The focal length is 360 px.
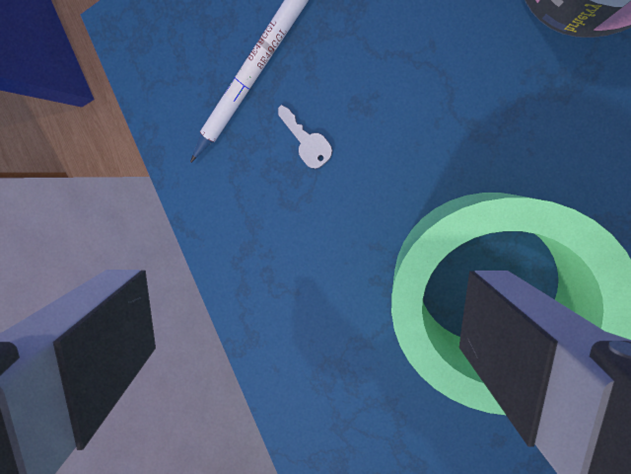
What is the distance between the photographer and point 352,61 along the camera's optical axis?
20.8 cm

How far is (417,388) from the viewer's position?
0.23 meters

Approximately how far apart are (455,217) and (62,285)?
21.61 inches

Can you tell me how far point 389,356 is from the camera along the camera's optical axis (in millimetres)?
233

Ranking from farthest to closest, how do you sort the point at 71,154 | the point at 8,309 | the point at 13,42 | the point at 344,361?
the point at 71,154 → the point at 13,42 → the point at 8,309 → the point at 344,361

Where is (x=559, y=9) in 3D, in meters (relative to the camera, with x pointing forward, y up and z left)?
(0.162, 0.103, -0.111)

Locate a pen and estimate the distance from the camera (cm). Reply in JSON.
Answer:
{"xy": [248, 73], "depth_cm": 21.4}

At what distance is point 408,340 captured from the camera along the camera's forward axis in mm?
178

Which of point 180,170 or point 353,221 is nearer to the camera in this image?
point 353,221

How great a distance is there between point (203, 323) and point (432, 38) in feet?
2.28

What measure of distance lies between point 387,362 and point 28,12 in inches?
60.05

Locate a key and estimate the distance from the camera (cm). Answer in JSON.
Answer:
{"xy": [308, 141], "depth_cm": 21.9}

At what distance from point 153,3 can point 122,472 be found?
1.857 ft

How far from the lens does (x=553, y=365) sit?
0.07 m

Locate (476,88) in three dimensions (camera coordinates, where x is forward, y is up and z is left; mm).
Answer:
(195, 81, -88)

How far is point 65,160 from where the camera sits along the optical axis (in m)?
1.33

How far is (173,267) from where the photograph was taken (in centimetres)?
72.6

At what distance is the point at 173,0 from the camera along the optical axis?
0.23 m

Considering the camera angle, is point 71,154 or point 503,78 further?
point 71,154
